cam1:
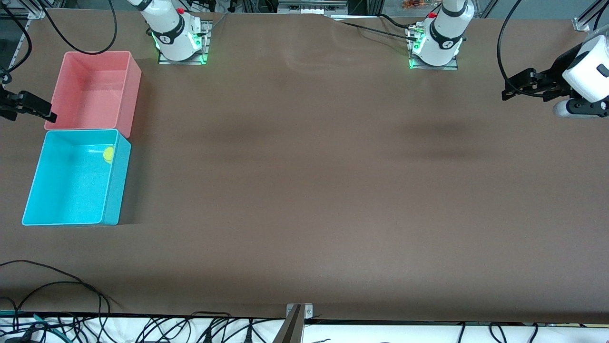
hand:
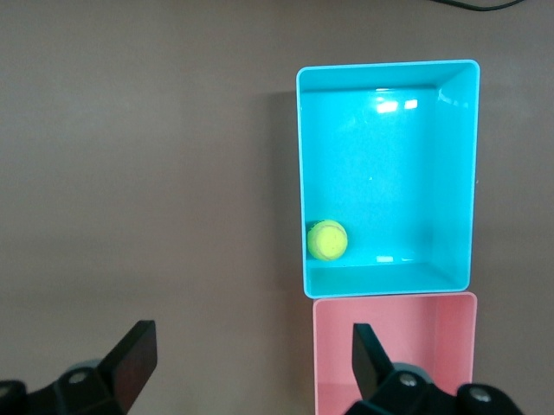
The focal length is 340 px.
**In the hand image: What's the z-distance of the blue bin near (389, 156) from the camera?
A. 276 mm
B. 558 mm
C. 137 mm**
B. 558 mm

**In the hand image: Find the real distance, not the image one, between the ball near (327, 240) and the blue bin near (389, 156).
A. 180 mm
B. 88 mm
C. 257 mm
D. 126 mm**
A. 180 mm

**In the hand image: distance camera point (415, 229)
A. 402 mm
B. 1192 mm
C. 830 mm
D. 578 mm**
D. 578 mm

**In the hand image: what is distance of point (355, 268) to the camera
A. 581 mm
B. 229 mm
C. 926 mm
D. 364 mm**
A. 581 mm

